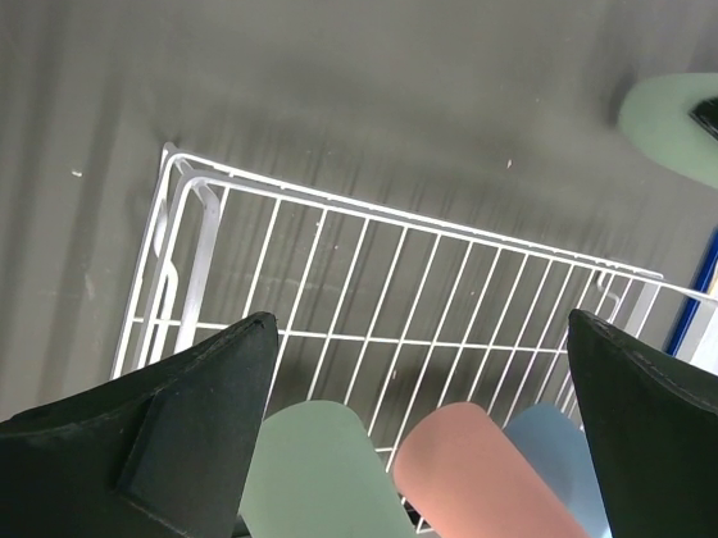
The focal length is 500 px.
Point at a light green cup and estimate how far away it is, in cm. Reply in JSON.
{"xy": [321, 501], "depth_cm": 24.7}
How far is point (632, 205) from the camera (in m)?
0.476
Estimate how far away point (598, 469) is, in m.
0.122
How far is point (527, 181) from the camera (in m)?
0.398
